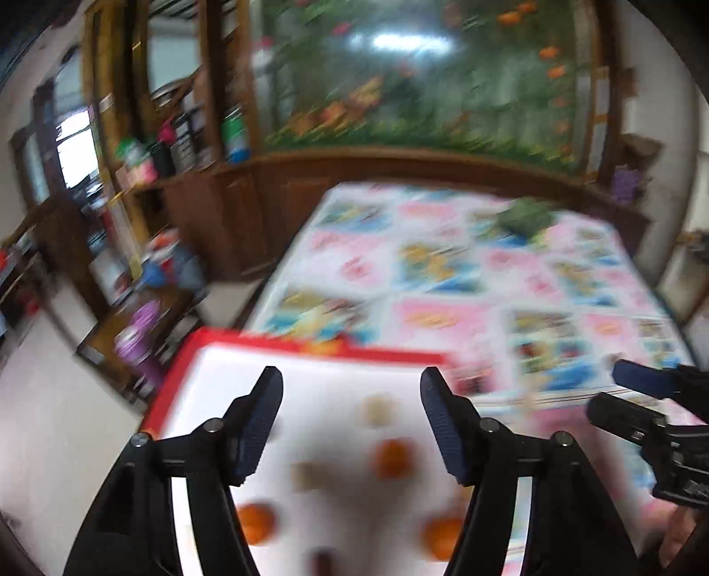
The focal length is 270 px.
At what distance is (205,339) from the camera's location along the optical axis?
0.837 feet

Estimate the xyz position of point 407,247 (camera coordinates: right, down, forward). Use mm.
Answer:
(90, -85, 426)

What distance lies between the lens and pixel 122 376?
1.684 feet

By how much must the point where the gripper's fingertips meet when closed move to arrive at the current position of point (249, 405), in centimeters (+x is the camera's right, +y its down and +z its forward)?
(-3.5, 0.2, -4.6)

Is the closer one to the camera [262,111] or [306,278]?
[306,278]

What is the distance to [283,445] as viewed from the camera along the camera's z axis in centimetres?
19.3

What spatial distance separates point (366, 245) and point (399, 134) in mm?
981

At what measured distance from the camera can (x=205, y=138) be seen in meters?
1.11

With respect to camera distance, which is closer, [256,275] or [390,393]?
[390,393]

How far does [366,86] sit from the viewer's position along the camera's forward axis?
939 millimetres

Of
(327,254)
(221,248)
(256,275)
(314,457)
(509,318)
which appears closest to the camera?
(314,457)

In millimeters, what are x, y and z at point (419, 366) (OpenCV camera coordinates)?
(65, 63, 250)

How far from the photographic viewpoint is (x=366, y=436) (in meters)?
0.20

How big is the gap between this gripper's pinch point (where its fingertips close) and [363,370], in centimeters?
12.6

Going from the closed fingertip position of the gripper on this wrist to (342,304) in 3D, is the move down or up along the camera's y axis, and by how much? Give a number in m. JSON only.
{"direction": "up", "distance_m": 0.029}

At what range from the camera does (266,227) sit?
143.4cm

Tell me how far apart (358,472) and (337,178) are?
1.23 meters

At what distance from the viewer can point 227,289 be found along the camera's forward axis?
1.48 meters

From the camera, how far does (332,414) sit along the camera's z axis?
0.710 feet

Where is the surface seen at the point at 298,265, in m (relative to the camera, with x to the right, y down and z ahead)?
(-0.076, -0.049, 0.381)

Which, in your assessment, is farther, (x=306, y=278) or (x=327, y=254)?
(x=327, y=254)

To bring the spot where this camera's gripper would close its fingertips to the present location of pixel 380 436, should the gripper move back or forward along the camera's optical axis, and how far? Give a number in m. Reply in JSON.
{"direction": "forward", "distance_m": 0.072}

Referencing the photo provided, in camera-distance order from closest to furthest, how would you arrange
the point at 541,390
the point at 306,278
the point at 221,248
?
the point at 541,390, the point at 306,278, the point at 221,248

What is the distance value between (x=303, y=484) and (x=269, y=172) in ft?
4.43

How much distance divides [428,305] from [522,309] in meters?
0.13

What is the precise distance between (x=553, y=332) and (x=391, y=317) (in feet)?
0.71

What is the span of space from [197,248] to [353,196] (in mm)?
1235
